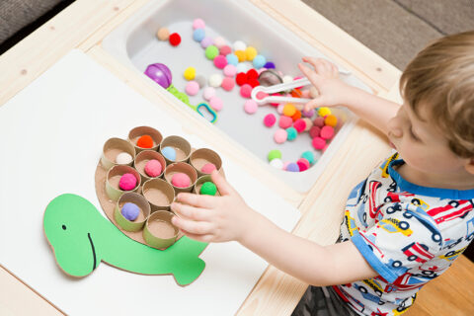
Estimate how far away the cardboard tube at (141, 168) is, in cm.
74.4
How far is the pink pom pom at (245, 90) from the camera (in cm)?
103.9
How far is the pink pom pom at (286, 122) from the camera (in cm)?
102.4
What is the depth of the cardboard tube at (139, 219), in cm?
69.6
